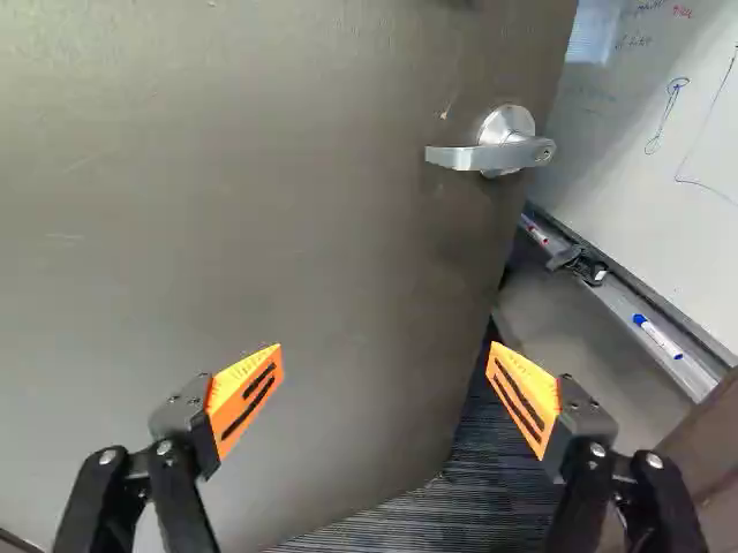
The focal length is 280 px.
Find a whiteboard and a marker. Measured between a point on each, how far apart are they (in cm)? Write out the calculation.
Whiteboard: pixel (641, 177), depth ≈ 62.6 cm
Marker: pixel (672, 350), depth ≈ 49.8 cm
Gap in the image plane ≈ 37.9 cm
Depth gap = 62.6 - 49.8 = 12.8 cm
Straight-line distance = sqrt(gap in the image plane^2 + depth gap^2) = sqrt(37.9^2 + 12.8^2) = 40.0 cm
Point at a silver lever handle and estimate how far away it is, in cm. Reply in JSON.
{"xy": [511, 146], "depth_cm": 30.4}
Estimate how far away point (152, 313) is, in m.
0.321
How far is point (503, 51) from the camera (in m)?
0.309
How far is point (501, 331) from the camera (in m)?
1.509
